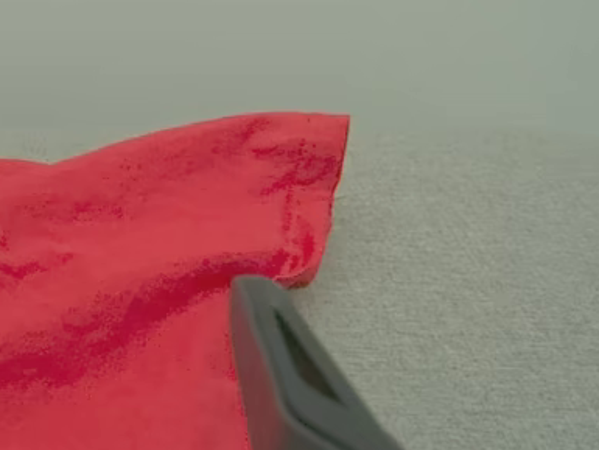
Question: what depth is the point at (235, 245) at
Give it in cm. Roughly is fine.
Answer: Approx. 31 cm.

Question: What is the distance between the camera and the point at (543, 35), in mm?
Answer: Approx. 814 mm.

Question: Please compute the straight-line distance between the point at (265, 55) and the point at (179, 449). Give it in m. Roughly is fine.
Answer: Approx. 0.58 m.

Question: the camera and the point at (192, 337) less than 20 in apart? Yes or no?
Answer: Yes.

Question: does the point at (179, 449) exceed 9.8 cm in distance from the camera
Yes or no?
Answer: Yes.

